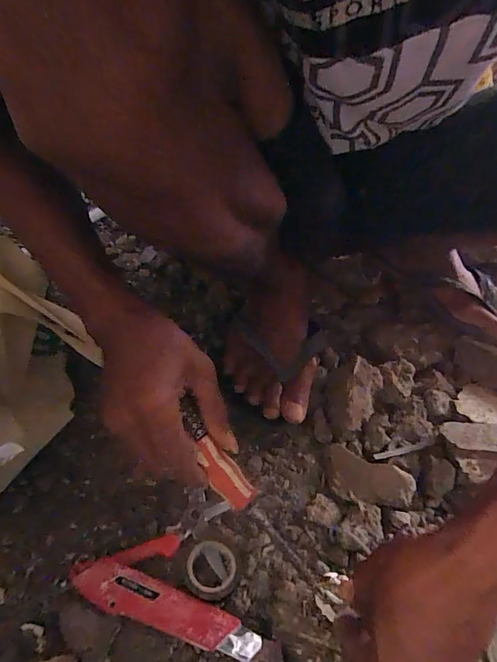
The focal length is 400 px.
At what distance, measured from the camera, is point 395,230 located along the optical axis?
1.937ft

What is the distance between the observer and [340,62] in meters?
0.22

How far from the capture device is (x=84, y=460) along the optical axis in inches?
17.10

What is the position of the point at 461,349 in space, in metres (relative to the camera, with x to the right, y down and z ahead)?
(0.274, 0.023, 0.514)

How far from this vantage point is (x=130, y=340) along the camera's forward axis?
307mm

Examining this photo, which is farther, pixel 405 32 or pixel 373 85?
pixel 373 85

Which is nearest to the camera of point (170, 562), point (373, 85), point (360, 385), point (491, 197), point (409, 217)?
point (373, 85)

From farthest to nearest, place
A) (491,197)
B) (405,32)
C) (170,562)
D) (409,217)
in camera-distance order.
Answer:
(409,217), (491,197), (170,562), (405,32)

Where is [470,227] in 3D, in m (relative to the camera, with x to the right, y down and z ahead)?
(0.291, -0.135, 0.523)

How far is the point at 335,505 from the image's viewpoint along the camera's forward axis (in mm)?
390

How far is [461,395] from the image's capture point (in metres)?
0.46

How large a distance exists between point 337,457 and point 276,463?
64 mm

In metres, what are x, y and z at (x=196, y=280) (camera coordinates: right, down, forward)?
(-0.079, -0.077, 0.612)

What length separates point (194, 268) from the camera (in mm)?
620

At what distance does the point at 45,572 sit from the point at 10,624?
4.1 cm

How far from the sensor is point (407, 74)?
0.772ft

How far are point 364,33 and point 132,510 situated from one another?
1.374 feet

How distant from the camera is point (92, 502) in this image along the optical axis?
1.331 feet

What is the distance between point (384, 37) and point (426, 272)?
0.40 meters

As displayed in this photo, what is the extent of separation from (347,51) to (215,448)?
26.9cm

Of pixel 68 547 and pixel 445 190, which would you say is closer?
pixel 68 547

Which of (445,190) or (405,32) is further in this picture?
(445,190)

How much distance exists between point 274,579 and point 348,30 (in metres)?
0.39
